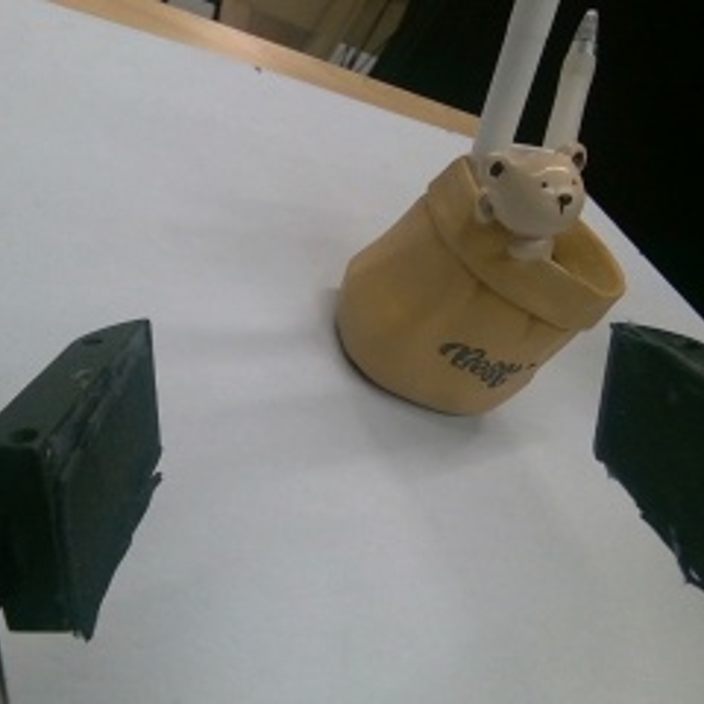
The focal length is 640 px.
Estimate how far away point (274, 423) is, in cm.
20.0
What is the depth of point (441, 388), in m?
0.233
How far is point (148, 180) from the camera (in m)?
0.253
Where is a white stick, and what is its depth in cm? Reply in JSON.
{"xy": [506, 89], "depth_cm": 21.1}
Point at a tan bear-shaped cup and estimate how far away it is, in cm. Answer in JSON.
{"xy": [488, 277], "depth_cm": 20.5}
